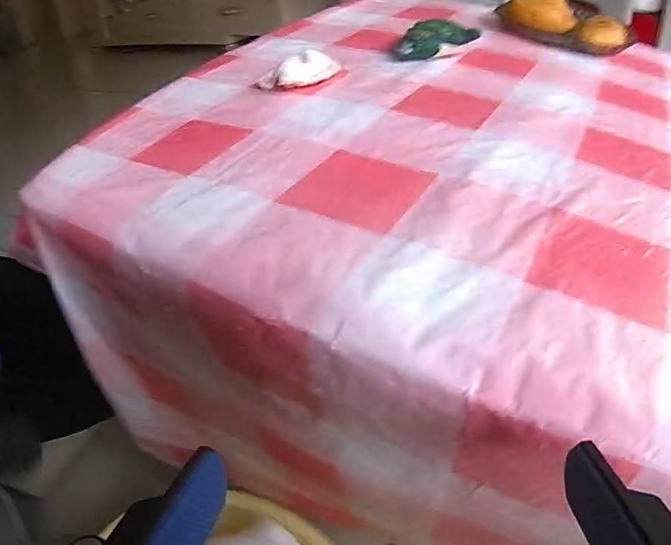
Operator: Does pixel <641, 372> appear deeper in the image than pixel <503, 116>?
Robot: No.
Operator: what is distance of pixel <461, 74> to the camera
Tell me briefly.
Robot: Approximately 31.8 centimetres.
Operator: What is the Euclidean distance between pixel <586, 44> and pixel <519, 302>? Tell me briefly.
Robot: I'd say 34.4 centimetres.
